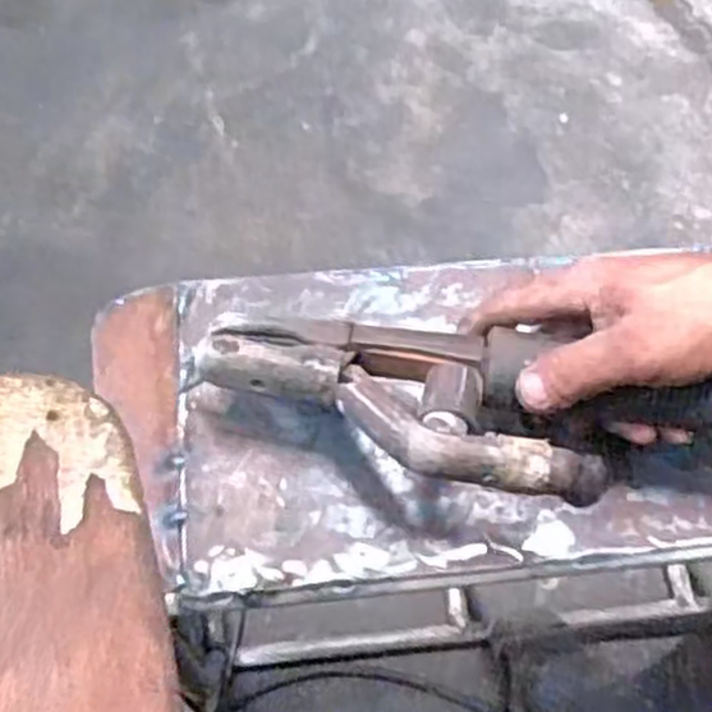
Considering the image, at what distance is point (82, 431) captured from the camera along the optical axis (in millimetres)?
255

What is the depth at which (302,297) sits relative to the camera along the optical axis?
556 millimetres

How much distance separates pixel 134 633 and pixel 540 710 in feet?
3.576

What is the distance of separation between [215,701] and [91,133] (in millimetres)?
980

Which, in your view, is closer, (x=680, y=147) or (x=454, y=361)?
(x=454, y=361)

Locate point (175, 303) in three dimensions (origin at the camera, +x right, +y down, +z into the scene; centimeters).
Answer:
(-11.0, -3.2, 55.0)

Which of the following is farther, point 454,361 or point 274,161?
point 274,161

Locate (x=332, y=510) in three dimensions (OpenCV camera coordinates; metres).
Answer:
(-0.013, 0.085, 0.503)

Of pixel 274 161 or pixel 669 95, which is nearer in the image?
pixel 274 161

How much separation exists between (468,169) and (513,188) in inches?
3.39

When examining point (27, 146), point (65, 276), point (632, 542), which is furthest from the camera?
point (27, 146)

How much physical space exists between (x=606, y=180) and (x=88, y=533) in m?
1.492

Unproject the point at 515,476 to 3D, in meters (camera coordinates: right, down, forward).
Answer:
(0.075, 0.056, 0.420)

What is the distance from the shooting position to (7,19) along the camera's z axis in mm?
1651

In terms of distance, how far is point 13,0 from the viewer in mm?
1665

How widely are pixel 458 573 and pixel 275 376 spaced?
0.152 metres

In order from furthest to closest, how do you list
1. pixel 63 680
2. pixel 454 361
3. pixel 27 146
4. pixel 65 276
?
pixel 27 146
pixel 65 276
pixel 454 361
pixel 63 680

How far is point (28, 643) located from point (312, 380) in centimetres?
24.5

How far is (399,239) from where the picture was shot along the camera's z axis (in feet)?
4.904

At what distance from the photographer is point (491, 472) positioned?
1.385ft

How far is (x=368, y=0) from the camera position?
1.746 metres

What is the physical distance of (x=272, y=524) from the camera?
0.499 m

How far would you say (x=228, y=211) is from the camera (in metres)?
1.463
